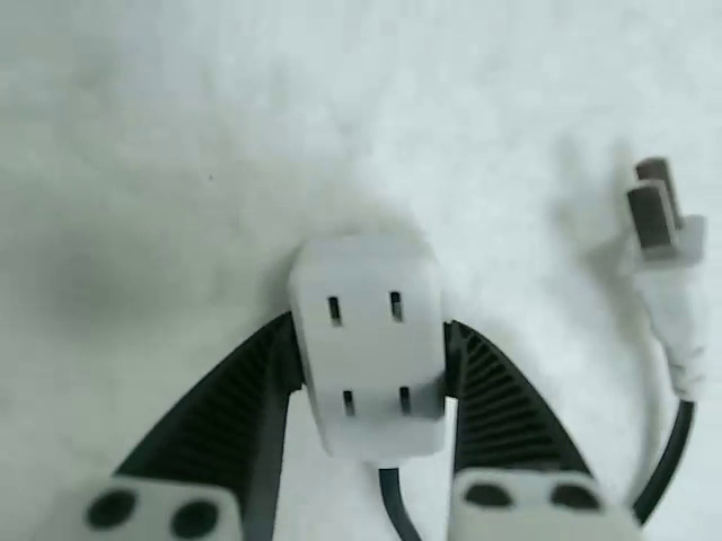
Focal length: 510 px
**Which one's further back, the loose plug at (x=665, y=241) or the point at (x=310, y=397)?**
The point at (x=310, y=397)

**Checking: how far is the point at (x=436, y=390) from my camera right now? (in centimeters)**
11.3 cm

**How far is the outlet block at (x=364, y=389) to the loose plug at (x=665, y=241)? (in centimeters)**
6.6 cm

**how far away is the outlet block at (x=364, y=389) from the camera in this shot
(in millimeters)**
113 mm

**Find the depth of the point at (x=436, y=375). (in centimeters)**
11.1 cm

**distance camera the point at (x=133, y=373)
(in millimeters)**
136 mm

